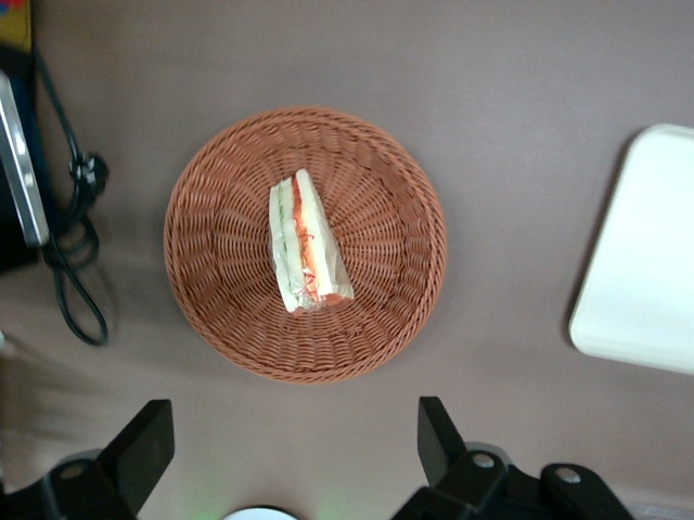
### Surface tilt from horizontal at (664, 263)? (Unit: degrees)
1

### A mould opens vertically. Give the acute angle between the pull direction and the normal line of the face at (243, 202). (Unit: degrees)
5

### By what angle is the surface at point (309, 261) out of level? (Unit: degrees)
40

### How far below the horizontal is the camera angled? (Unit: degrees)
76

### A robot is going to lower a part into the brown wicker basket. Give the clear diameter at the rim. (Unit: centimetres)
27.3

